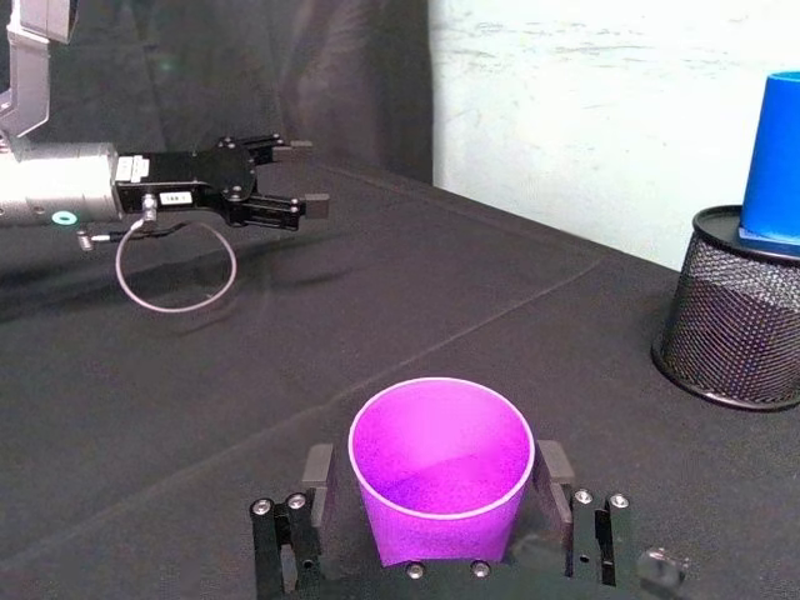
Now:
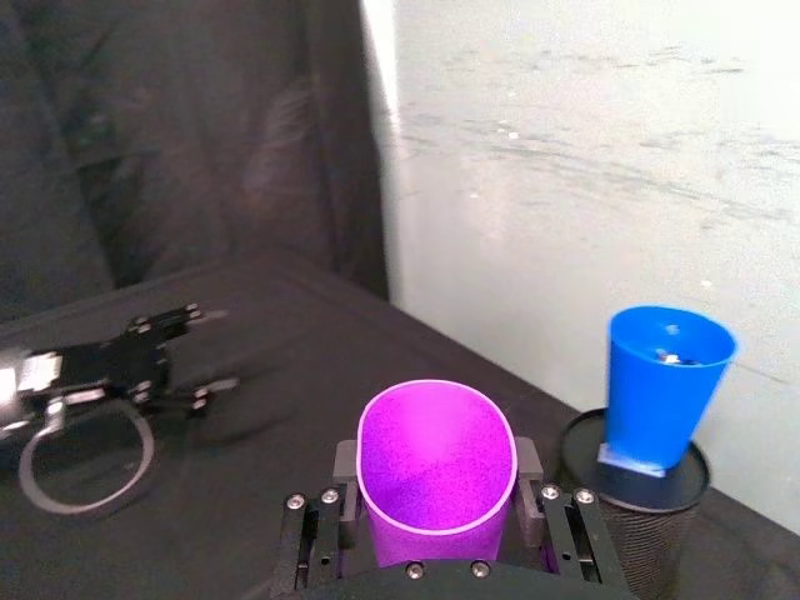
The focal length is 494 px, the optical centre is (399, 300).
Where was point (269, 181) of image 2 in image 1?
[327, 84]
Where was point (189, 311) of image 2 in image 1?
[275, 139]
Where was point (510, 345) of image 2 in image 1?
hidden
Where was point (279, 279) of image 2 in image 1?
[337, 175]
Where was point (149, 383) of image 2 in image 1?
[240, 187]
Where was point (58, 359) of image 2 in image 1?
[148, 161]
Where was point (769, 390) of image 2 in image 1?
out of view
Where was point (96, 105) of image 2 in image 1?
out of view
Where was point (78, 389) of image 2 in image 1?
[170, 187]
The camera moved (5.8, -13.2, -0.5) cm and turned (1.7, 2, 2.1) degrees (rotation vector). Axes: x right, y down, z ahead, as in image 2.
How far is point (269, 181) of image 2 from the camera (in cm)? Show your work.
In image 1: (327, 84)
Lens distortion: small
Corrected for the turn = (327, 84) rotated by (-1.7, -2, -2.1) degrees = (303, 103)
Parallax in y = 103 - 181 = -78 px
Pixels from centre = 103 - 300 = -197 px
Depth = (focal length * move down - pixels from centre * move ahead) / parallax = (494 * (-13.2) - (-197) * (-0.5)) / (-78) = (-6520.8 - 98.5) / (-78) = -6619.3 / (-78) = 84.9 cm
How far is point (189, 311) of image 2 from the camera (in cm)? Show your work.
In image 1: (275, 139)
Lens distortion: small
Corrected for the turn = (275, 139) rotated by (-1.7, -2, -2.1) degrees = (252, 159)
Parallax in y = 159 - 311 = -152 px
Pixels from centre = 159 - 300 = -141 px
Depth = (focal length * move down - pixels from centre * move ahead) / parallax = (494 * (-13.2) - (-141) * (-0.5)) / (-152) = (-6520.8 - 70.5) / (-152) = -6591.3 / (-152) = 43.4 cm
